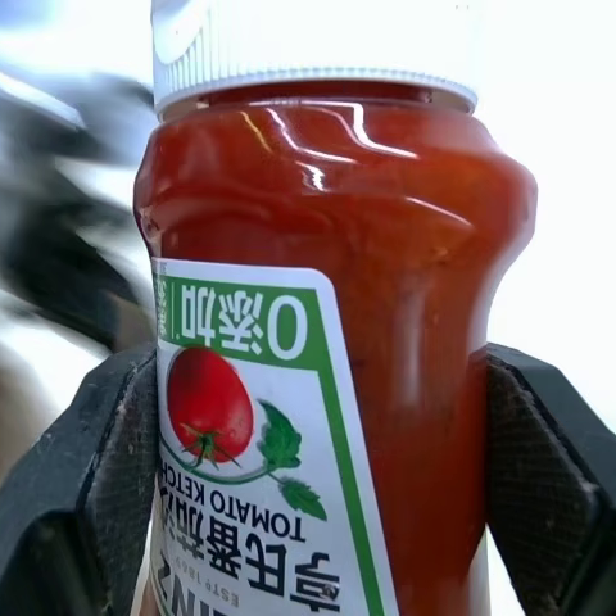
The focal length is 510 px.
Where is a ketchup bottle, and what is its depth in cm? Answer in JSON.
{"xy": [335, 221], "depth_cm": 6.2}
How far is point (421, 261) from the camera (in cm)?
6.4
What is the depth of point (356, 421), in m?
0.067
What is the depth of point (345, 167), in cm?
6.2
